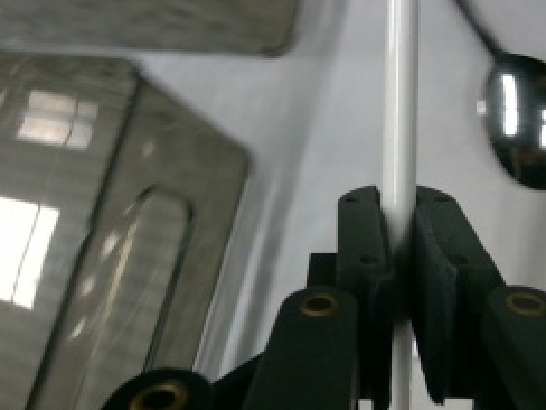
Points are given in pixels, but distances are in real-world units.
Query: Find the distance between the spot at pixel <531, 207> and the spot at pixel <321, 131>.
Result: 3.6 inches
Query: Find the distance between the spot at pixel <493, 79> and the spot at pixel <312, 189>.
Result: 3.3 inches
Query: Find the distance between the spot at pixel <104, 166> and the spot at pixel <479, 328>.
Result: 4.7 inches
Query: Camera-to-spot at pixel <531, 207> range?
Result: 6.5 inches
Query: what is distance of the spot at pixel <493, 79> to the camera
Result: 6.6 inches
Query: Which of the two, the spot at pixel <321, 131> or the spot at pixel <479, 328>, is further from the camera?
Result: The spot at pixel <321, 131>
